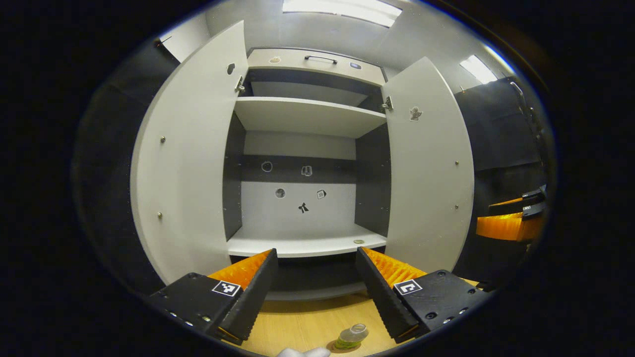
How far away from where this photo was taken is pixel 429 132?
288 mm

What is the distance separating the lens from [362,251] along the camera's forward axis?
135 millimetres

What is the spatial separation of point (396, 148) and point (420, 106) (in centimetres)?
16.1

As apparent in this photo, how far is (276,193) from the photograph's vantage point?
23.90 inches

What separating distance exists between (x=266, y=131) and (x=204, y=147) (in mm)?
418

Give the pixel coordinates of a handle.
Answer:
(320, 59)

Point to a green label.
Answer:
[350,336]

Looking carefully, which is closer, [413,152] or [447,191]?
[447,191]

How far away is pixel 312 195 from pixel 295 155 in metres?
0.20

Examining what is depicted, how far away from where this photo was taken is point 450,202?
0.24 m

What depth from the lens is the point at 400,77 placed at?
337 millimetres

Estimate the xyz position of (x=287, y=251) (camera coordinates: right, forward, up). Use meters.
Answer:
(-0.075, 0.372, -0.210)

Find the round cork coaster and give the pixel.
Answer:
(331, 349)

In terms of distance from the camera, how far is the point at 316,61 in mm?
385

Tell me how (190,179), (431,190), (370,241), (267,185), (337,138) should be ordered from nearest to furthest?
(190,179), (431,190), (370,241), (267,185), (337,138)

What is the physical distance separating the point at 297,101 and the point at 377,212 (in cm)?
47.7

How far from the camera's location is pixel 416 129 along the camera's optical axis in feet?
1.07

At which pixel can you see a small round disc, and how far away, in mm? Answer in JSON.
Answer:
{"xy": [357, 242], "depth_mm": 446}

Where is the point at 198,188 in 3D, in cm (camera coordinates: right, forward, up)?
(-19.2, 20.6, -1.4)

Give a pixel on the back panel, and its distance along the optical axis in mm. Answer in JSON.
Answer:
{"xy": [297, 198], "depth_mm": 628}

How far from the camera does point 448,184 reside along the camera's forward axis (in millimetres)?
245

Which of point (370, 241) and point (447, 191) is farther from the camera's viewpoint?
point (370, 241)
